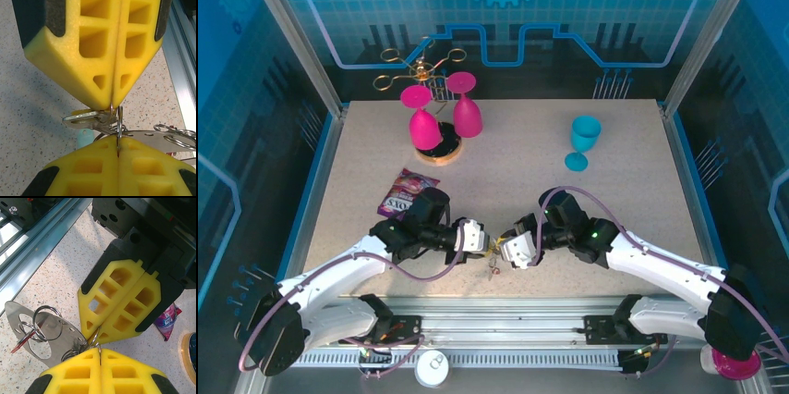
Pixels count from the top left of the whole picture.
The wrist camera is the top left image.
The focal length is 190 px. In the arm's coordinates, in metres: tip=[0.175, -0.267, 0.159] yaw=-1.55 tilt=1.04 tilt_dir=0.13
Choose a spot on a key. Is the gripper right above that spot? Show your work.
Key: pixel (83, 119)
Going straight down, the gripper lands at: (142, 176)
Gap right in the image ≈ -0.014 m
Gap up in the image ≈ 0.009 m
Image right, in the arm's axes = (cos(yaw), sin(yaw)) = (cos(-1.55), sin(-1.55)) = (0.021, -1.000)
Image up, in the arm's axes = (-sin(yaw), cos(yaw)) = (1.000, 0.021)
Move = gap right · image right + gap up · image up = -0.014 · (0.021, -1.000) + 0.009 · (1.000, 0.021) = (0.009, 0.014) m
Goal = tip + move = (0.175, -0.267) + (0.009, 0.014) = (0.184, -0.253) m
Distance to move = √(0.009² + 0.014²) = 0.017 m
Lined up (within 0.02 m)? 0.017 < 0.02, so yes
